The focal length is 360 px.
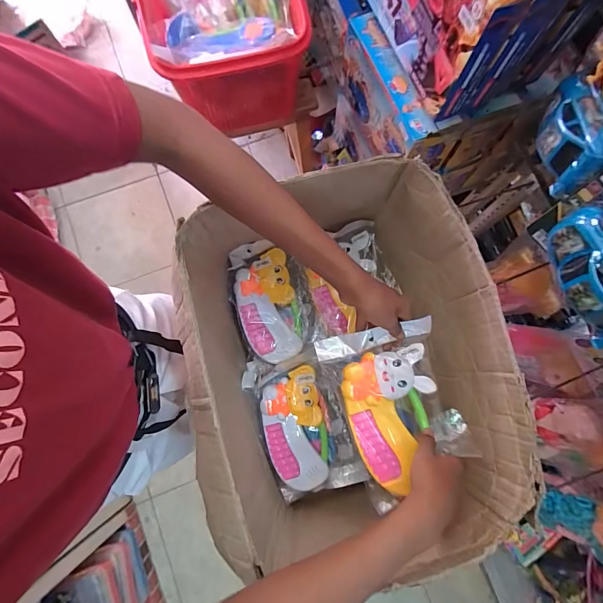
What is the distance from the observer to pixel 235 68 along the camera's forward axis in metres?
0.610

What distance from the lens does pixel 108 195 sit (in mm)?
1456

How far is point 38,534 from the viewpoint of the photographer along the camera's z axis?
25.0cm

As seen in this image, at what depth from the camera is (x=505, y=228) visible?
1207 mm

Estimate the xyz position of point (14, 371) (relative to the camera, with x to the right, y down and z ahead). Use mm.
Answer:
(-176, 43, 223)

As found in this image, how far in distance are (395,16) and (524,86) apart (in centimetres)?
24.3

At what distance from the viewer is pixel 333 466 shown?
0.628 metres

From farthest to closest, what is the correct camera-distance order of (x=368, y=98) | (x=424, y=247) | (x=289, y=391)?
(x=368, y=98), (x=289, y=391), (x=424, y=247)

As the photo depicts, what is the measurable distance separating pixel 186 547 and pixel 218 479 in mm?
1080

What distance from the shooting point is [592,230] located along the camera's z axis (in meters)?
0.395

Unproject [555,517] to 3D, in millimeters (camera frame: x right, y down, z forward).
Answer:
(540, 461, 775)

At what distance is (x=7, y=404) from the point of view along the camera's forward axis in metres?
0.217

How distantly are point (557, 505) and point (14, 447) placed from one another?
0.962m

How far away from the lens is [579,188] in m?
0.416

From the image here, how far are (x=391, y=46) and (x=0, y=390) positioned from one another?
0.725m

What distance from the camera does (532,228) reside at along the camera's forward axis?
19.14 inches

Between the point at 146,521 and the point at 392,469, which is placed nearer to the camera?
the point at 392,469

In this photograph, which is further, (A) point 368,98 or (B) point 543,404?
(B) point 543,404

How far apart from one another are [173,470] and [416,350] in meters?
1.123

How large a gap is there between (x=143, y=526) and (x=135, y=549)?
0.227ft

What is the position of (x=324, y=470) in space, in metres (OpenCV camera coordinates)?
(0.038, 0.280, 0.602)

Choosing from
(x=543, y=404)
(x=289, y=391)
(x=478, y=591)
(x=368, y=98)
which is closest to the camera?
(x=289, y=391)

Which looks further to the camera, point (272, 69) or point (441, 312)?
point (272, 69)
